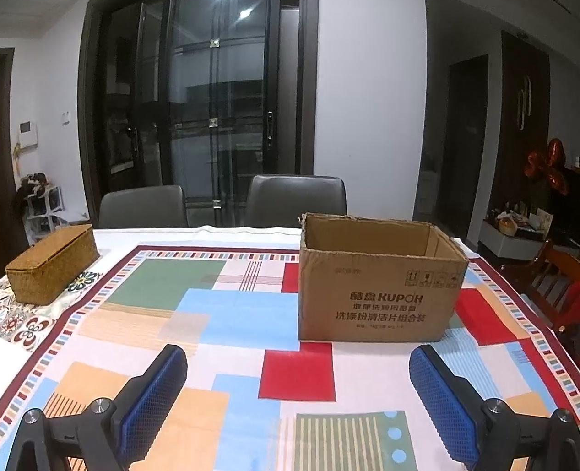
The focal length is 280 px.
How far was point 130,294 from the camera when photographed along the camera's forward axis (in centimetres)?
49.6

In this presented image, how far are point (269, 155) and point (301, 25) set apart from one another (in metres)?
0.784

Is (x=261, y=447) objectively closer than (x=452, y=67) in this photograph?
Yes

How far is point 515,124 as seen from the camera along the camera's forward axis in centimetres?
179.9

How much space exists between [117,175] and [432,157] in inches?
140.60

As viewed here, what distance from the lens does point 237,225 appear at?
176.7 cm

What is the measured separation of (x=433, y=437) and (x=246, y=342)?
0.953 ft

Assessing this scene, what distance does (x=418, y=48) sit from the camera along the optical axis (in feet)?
3.808

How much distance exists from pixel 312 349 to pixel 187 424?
203 mm

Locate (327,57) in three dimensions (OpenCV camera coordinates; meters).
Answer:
(0.185, -0.925, 1.239)

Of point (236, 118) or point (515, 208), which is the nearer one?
point (236, 118)

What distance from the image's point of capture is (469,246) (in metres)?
2.493

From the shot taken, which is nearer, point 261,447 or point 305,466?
point 305,466

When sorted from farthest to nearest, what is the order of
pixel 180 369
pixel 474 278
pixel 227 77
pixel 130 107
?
pixel 130 107, pixel 227 77, pixel 474 278, pixel 180 369

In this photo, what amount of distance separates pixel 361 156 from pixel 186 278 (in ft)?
3.835

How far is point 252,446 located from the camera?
0.774 feet

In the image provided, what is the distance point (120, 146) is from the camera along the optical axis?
1.841 metres

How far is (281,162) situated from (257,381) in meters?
1.398

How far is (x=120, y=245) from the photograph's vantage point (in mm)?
730

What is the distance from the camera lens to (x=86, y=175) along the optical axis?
1.567 m

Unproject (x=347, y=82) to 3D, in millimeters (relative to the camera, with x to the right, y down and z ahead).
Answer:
(285, -797, 1283)

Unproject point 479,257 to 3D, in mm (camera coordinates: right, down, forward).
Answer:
(543, 50, 679)

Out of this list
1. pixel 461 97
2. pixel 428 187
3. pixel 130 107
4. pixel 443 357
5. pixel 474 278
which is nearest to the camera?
pixel 443 357
